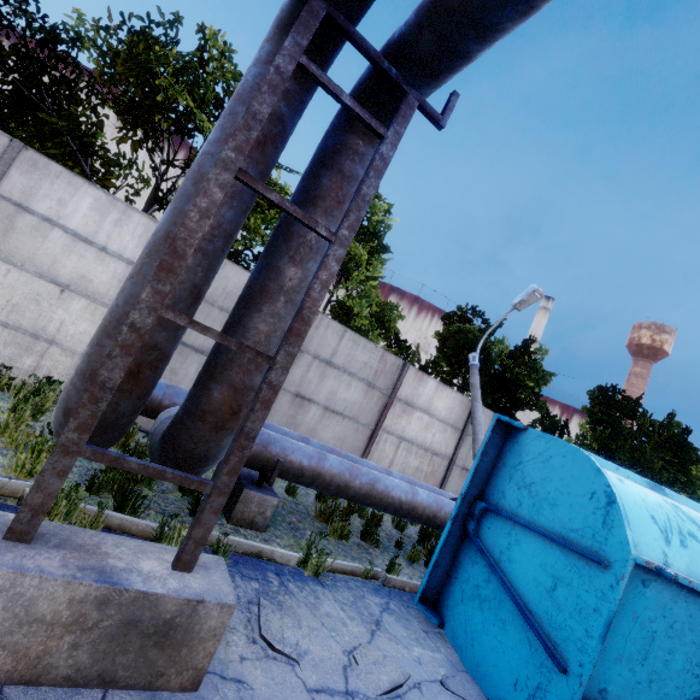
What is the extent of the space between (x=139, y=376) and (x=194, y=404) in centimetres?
50

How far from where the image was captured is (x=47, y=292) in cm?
657

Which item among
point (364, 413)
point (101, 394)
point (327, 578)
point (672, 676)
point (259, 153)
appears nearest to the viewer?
point (101, 394)

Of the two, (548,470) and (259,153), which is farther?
(548,470)

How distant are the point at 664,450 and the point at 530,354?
340 inches

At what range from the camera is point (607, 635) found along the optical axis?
345cm

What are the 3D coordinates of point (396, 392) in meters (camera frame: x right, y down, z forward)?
(1.20, 1.06, 9.88)

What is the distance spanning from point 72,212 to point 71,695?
22.8 ft

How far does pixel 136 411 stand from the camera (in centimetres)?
316

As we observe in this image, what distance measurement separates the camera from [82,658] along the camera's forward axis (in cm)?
230

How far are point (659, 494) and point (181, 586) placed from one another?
506cm

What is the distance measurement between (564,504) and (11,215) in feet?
29.5

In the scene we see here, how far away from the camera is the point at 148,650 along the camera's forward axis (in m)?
2.46

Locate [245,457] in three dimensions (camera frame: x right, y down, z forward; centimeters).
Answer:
(-78, 79, 288)

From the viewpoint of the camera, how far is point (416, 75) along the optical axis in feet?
10.2

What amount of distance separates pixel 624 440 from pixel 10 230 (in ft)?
74.7

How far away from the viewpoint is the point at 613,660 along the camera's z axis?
11.3ft

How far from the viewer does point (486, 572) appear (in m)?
4.77

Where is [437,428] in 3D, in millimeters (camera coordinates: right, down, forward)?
(2452, 2164, 10843)

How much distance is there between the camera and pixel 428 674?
407 cm

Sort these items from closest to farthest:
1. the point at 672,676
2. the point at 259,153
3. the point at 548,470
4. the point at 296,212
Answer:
the point at 296,212 < the point at 259,153 < the point at 672,676 < the point at 548,470

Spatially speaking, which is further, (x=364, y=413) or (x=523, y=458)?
(x=364, y=413)

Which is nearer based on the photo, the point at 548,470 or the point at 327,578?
the point at 548,470
